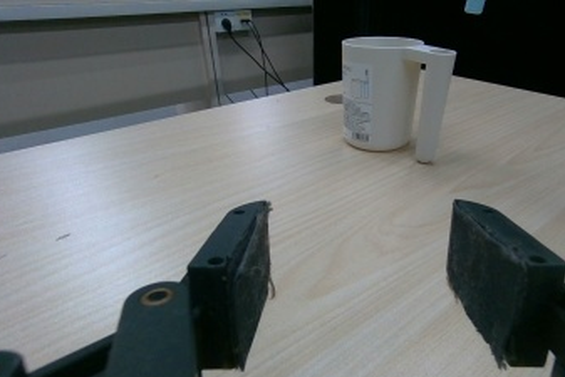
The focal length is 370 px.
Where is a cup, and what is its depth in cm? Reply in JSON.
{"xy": [383, 59], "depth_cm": 31.1}
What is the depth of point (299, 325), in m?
0.183
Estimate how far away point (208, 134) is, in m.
0.402
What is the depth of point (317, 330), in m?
0.180
